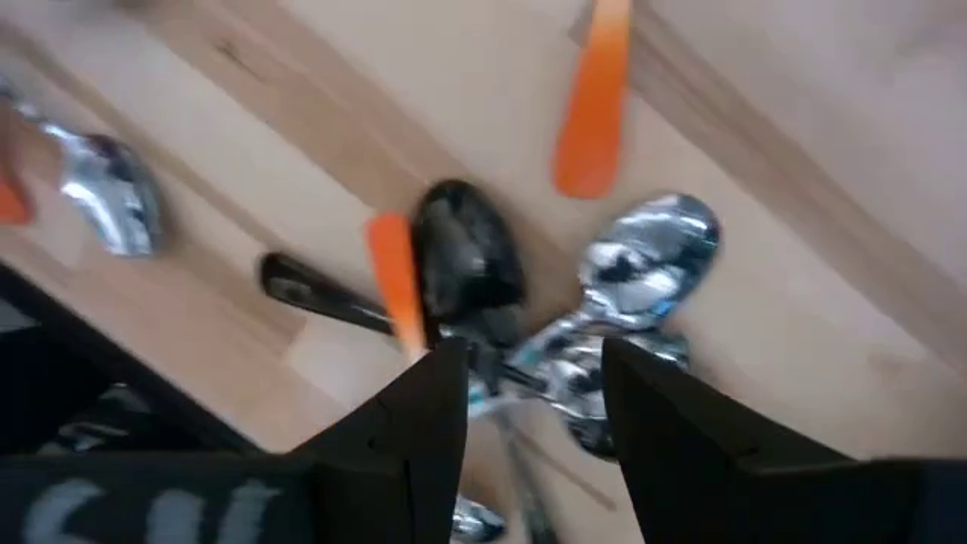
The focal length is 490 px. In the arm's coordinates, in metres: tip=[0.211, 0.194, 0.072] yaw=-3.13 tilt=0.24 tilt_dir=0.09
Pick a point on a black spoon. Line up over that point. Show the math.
Black spoon: pixel (470, 272)
Spot straight below the gripper: (567, 252)
Offset right in the image ≈ -0.033 m
Offset up in the image ≈ -0.005 m
Image right, in the arm's axes = (cos(yaw), sin(yaw)) = (cos(-3.13), sin(-3.13)) = (-1.000, -0.012)
Image up, in the arm's axes = (-sin(yaw), cos(yaw)) = (0.012, -1.000)
Move = offset right × image right + offset up × image up = -0.033 × (-1.000, -0.012) + (-0.005) × (0.012, -1.000) = (0.033, 0.005) m
Goal = tip + move = (0.211, 0.194) + (0.033, 0.005) = (0.244, 0.199) m
Distance to move = √(0.033² + 0.005²) = 0.033 m
Lined up before the move (within 0.02 m)? 0.033 ≥ 0.02, so no
